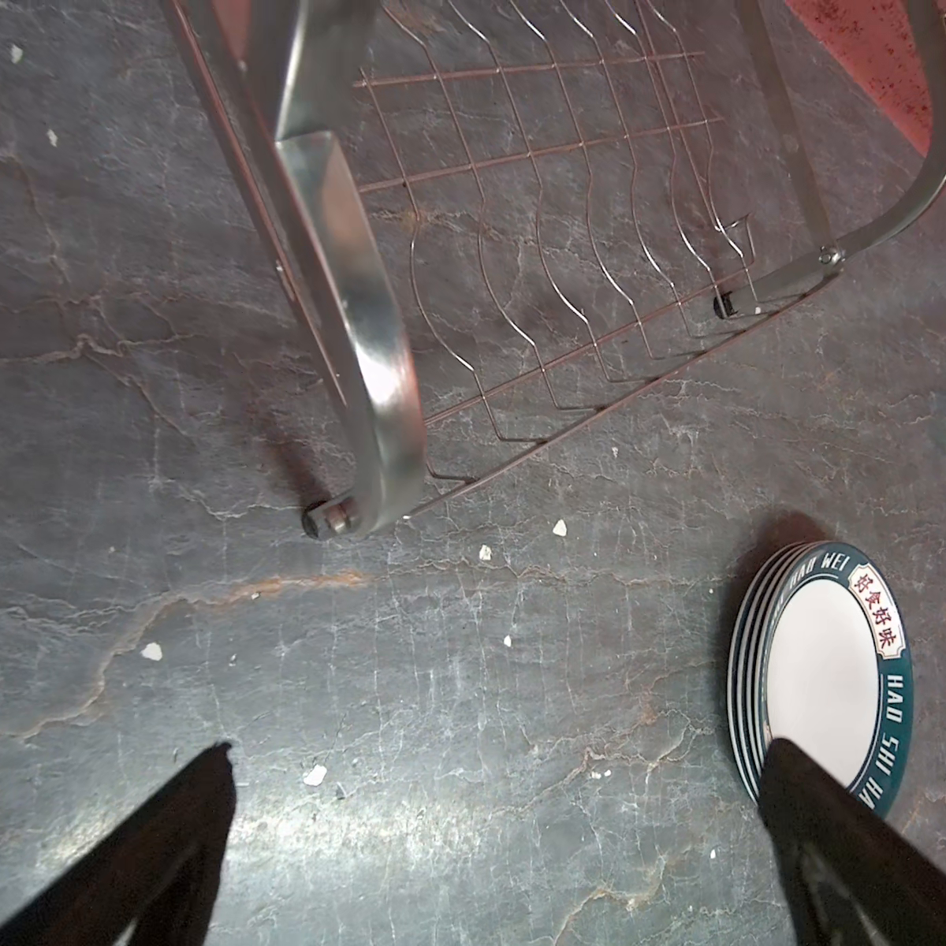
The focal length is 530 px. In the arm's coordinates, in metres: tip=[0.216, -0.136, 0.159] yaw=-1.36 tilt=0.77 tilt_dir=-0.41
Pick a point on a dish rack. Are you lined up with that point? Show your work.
Dish rack: at (579, 188)
Going straight down, the gripper lands at: (314, 644)
Offset right in the image ≈ 0.145 m
Offset up in the image ≈ 0.240 m
Image right, in the arm's axes = (cos(yaw), sin(yaw)) = (cos(-1.36), sin(-1.36)) = (0.209, -0.978)
Image up, in the arm's axes = (-sin(yaw), cos(yaw)) = (0.978, 0.209)
Move = offset right × image right + offset up × image up = 0.145 × (0.209, -0.978) + 0.240 × (0.978, 0.209) = (0.265, -0.092) m
Target = tip + move = (0.216, -0.136) + (0.265, -0.092) = (0.481, -0.228) m
Length of the move = √(0.265² + (-0.092)²) = 0.281 m
Lined up (within 0.02 m)? 0.281 ≥ 0.02, so no
